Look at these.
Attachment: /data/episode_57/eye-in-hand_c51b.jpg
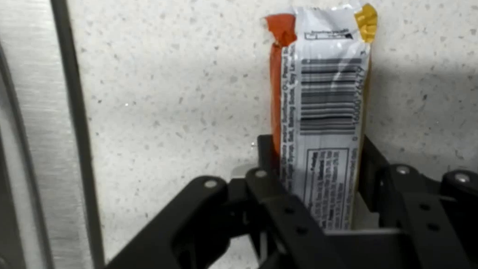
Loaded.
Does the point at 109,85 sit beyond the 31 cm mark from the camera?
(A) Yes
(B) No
B

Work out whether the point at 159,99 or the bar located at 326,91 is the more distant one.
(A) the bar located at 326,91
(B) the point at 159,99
B

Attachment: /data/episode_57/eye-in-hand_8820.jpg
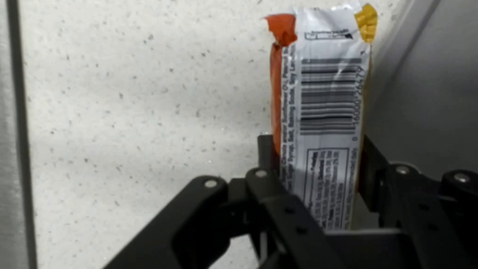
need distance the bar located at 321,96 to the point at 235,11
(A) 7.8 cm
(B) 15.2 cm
A

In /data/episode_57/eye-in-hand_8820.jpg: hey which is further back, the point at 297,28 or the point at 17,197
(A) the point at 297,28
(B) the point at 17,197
B

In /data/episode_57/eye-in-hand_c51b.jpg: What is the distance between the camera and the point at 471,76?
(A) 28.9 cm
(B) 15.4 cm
B

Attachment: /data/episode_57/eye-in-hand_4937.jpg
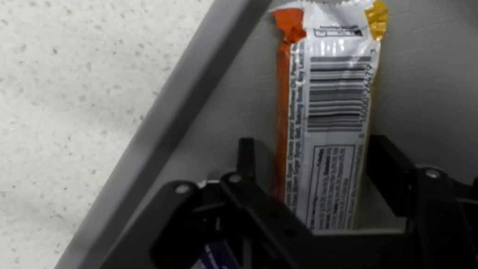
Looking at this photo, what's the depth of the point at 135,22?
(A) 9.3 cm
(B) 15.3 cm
B

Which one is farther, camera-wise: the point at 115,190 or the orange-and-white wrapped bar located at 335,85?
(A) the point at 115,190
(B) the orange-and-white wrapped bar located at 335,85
A

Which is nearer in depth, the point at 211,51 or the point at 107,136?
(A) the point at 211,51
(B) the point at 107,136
A

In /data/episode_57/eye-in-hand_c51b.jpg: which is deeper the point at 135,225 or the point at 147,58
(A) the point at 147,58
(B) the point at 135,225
B

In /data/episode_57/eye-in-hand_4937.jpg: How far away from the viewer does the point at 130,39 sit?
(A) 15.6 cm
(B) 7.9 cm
A

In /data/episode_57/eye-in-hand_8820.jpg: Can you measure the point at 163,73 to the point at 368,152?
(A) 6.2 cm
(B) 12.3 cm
B

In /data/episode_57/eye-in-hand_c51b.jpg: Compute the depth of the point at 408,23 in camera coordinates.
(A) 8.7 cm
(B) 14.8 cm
B

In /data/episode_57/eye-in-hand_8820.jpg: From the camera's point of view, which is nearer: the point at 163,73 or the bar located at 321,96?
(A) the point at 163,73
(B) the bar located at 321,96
B

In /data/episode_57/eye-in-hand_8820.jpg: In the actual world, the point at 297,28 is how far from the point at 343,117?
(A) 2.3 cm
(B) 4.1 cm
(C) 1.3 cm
B

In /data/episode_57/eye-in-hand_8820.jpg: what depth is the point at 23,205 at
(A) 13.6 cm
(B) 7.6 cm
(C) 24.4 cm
C

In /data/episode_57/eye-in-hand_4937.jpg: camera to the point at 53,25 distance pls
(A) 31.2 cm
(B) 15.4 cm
B

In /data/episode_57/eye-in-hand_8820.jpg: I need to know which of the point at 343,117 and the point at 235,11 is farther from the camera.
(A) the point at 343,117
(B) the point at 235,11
B

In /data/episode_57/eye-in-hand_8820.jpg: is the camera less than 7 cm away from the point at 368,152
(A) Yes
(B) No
B

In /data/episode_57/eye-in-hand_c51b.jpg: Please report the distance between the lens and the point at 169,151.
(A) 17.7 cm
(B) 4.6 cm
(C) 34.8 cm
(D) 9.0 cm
A

